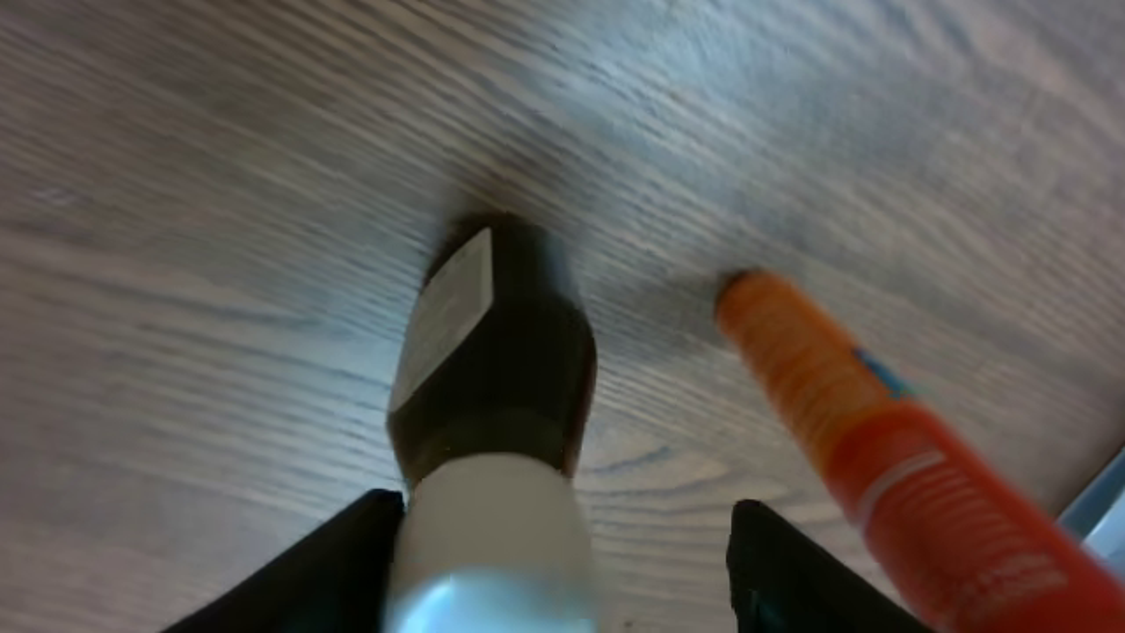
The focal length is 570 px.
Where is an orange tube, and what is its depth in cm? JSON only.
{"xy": [990, 572], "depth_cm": 8.7}
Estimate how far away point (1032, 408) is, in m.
0.21
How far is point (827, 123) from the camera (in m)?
0.16
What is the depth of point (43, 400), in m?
0.18
